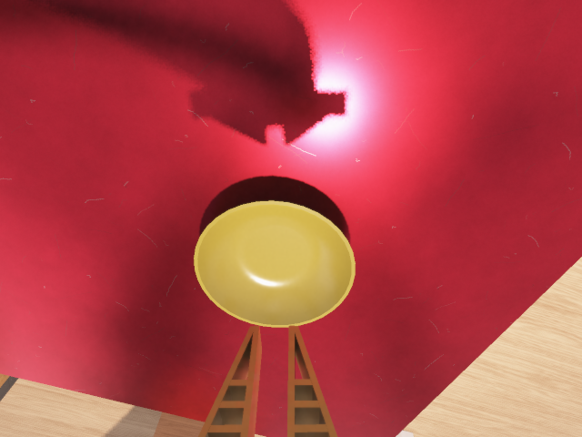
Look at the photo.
* **depth of the bowl at pixel (275, 264):** 12.5 inches.
* **the point at (483, 113)–the bowl at pixel (275, 264) distance:** 8.0 inches.
* **the point at (483, 113) depth value:** 9.6 inches.
* **the point at (111, 286) range from camera:** 13.6 inches.
